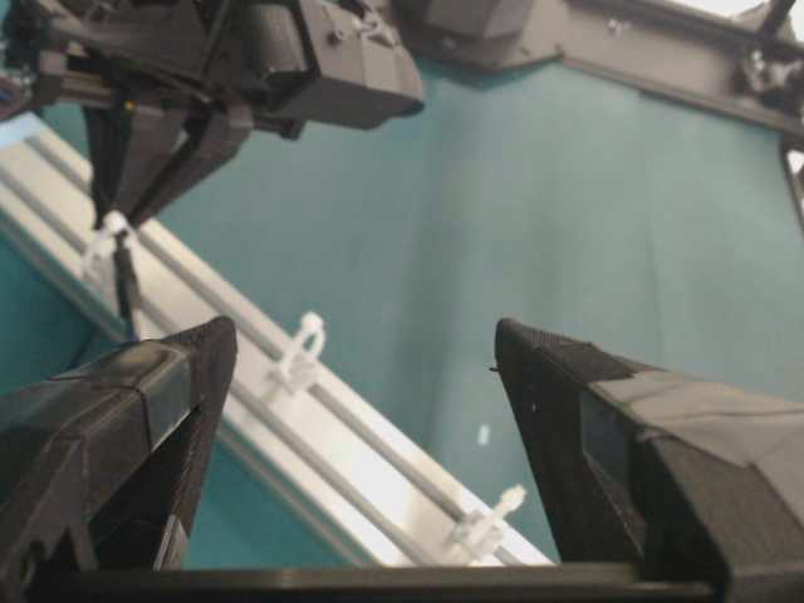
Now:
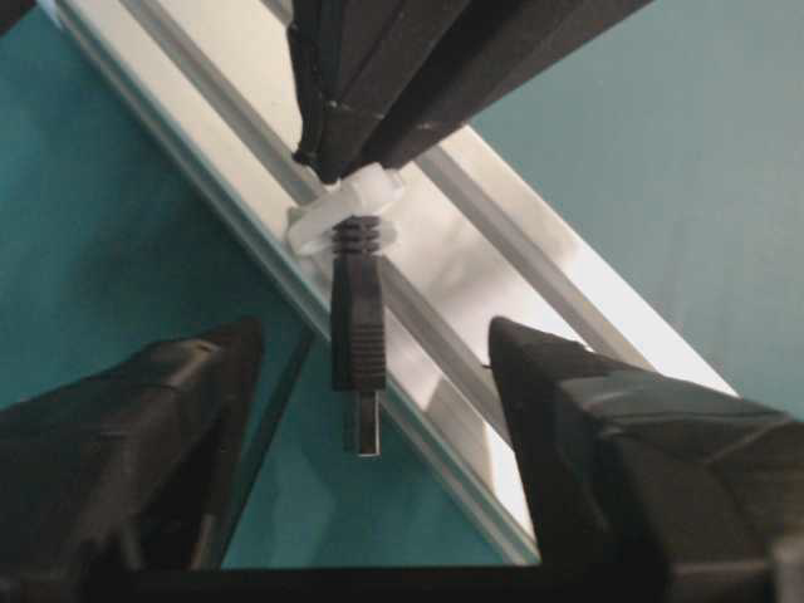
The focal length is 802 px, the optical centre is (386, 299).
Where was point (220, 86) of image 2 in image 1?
[65, 229]
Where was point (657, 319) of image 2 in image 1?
[255, 313]
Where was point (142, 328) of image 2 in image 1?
[22, 337]
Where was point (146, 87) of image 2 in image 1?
[29, 230]
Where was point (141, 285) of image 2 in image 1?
[21, 320]
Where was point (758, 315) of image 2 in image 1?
hidden
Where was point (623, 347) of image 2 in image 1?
[241, 323]
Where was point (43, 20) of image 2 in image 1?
out of view
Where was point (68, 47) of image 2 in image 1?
out of view
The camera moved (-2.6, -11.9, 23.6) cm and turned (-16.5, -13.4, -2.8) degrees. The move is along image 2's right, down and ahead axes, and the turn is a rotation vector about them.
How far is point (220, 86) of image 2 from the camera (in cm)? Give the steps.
In image 1: (65, 229)
Lens distortion: small
Corrected for the turn = (65, 229) rotated by (16.5, 13.4, 2.8) degrees = (263, -17)
Shift in y = -17 - 86 = -103 px
Pixels from centre = -17 - 299 = -316 px
Depth = (focal length · move down - pixels from centre · move ahead) / shift = (802 · (-11.9) - (-316) · 23.6) / (-103) = (-9543.8 - (-7457.6)) / (-103) = -2086.2 / (-103) = 20.3 cm
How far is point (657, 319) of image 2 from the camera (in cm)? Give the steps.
In image 1: (255, 313)
Lens distortion: small
Corrected for the turn = (255, 313) rotated by (16.5, 13.4, 2.8) degrees = (449, 75)
Shift in y = 75 - 319 = -244 px
Pixels from centre = 75 - 299 = -224 px
Depth = (focal length · move down - pixels from centre · move ahead) / shift = (802 · (-11.9) - (-224) · 23.6) / (-244) = (-9543.8 - (-5286.4)) / (-244) = -4257.4 / (-244) = 17.4 cm
